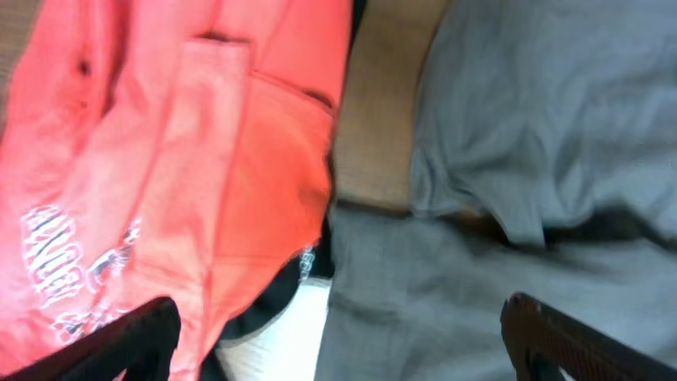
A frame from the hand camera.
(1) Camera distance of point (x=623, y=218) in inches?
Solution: Looks like 10.2 inches.
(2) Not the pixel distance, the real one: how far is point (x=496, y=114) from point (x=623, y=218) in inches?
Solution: Straight line: 4.9 inches.
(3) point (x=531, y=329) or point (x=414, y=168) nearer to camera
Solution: Point (x=531, y=329) is closest.
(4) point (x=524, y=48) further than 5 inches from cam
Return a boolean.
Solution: True
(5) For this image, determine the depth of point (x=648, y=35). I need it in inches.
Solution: Close to 9.8 inches.
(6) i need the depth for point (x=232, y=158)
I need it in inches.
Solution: Depth: 10.3 inches.
